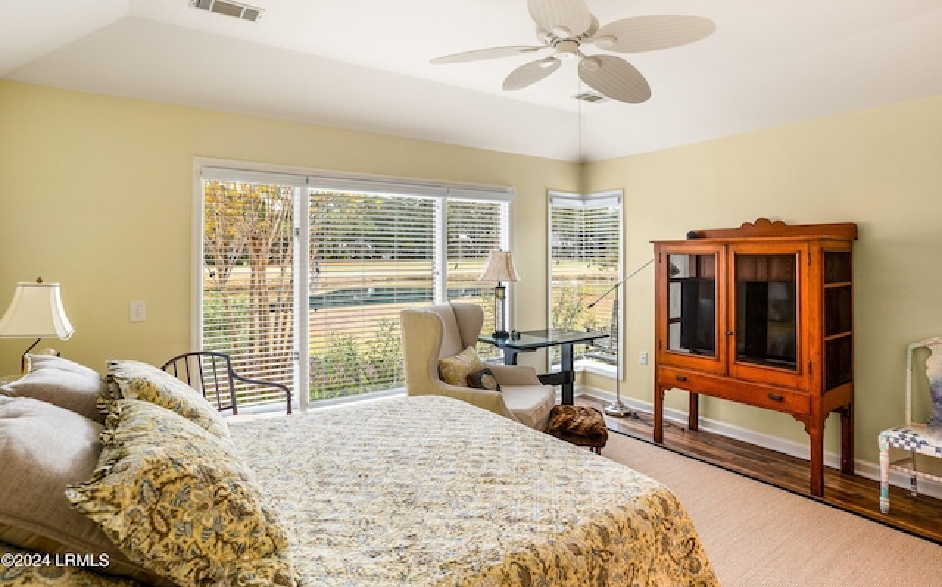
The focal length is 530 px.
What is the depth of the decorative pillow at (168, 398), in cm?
166.1
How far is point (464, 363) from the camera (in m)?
3.604
